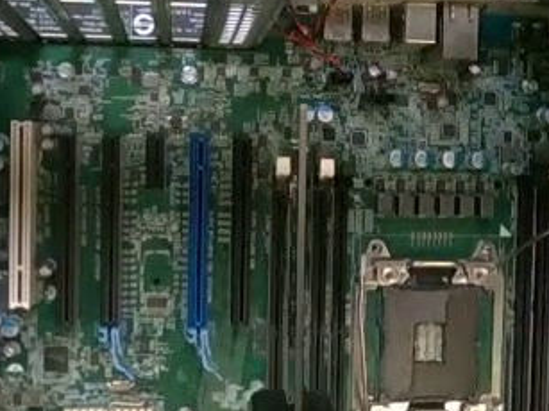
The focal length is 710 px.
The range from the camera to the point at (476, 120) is 35.7 cm.
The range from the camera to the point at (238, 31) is 29.6 cm.
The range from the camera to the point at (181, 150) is 33.8 cm.
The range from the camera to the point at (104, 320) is 32.5 cm.
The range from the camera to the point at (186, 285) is 33.3 cm.
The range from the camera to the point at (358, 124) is 34.8 cm.
